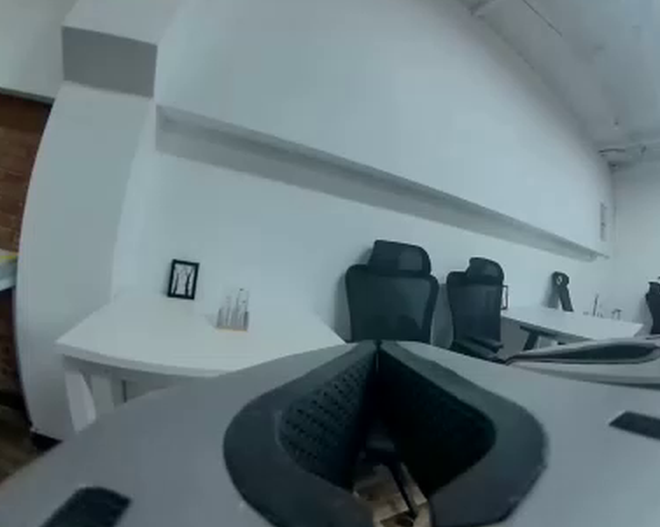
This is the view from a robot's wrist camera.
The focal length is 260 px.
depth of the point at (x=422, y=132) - 1266 mm
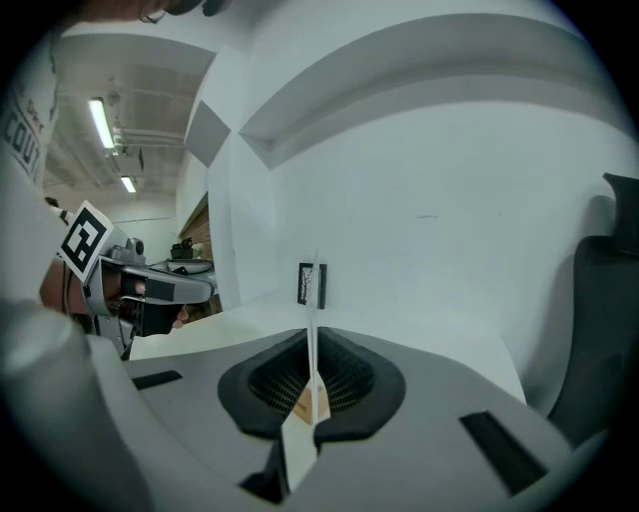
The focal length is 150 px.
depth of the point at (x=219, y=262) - 701 mm
